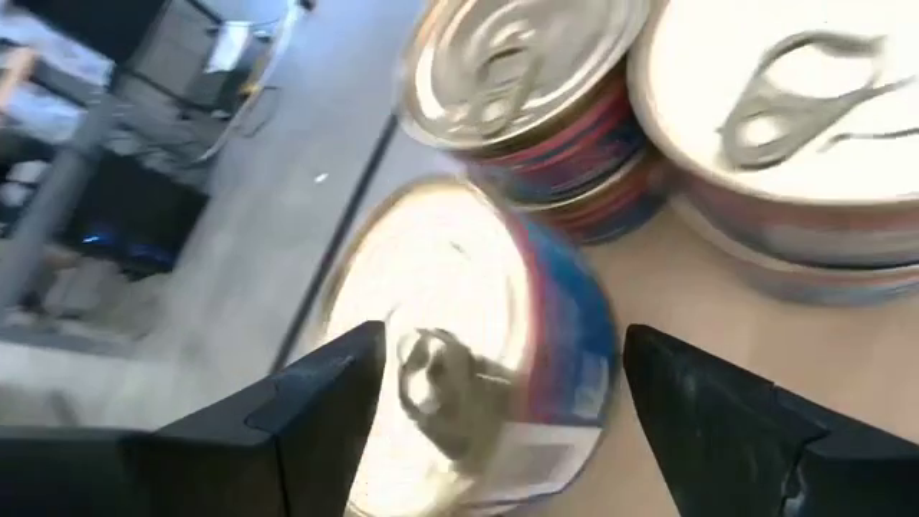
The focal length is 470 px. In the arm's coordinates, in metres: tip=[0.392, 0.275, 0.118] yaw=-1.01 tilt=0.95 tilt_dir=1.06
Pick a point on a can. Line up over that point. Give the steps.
Can: at (474, 345)
Spot straight below the gripper: (506, 343)
Offset right in the picture ≈ -0.006 m
Offset up in the picture ≈ -0.001 m
Picture right, in the arm's axes = (cos(yaw), sin(yaw)) = (cos(-1.01), sin(-1.01)) = (0.532, -0.847)
Picture up, in the arm's axes = (-sin(yaw), cos(yaw)) = (0.847, 0.532)
Move = offset right * picture right + offset up * picture up = -0.006 * (0.532, -0.847) + (-0.001) * (0.847, 0.532) = (-0.004, 0.005) m
Goal = tip + move = (0.392, 0.275) + (-0.004, 0.005) = (0.388, 0.280) m
Length of the move = sqrt((-0.004)^2 + 0.005^2) = 0.006 m
Already lined up (within 0.02 m)? 0.006 < 0.02, so yes
